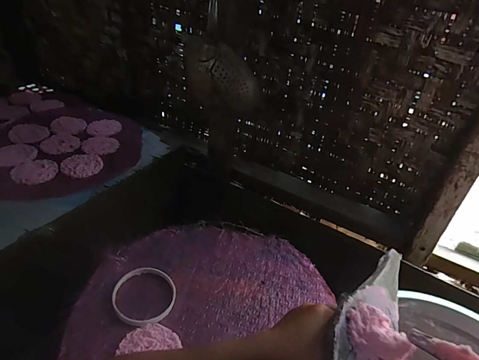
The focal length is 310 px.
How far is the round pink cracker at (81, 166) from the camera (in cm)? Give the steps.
Edges: (59, 167), (103, 165)
Physical size: about 9.0 cm
Size in the image = sqrt((103 - 59)^2 + (167 - 165)^2) = 44 px
Distance = focal length * physical size / size in the image = 310 * 9.0 / 44 = 63.4 cm
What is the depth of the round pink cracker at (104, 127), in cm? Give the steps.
Edges: (87, 126), (122, 128)
Physical size: about 8.7 cm
Size in the image = sqrt((122 - 87)^2 + (128 - 126)^2) = 35 px
Distance = focal length * physical size / size in the image = 310 * 8.7 / 35 = 77.1 cm
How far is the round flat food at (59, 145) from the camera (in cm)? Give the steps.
Edges: (39, 147), (80, 140)
Physical size: about 9.2 cm
Size in the image = sqrt((80 - 39)^2 + (147 - 140)^2) = 42 px
Distance = focal length * physical size / size in the image = 310 * 9.2 / 42 = 67.9 cm
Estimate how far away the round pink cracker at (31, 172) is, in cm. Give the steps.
Edges: (10, 175), (58, 169)
Physical size: about 9.5 cm
Size in the image = sqrt((58 - 10)^2 + (175 - 169)^2) = 48 px
Distance = focal length * physical size / size in the image = 310 * 9.5 / 48 = 61.4 cm
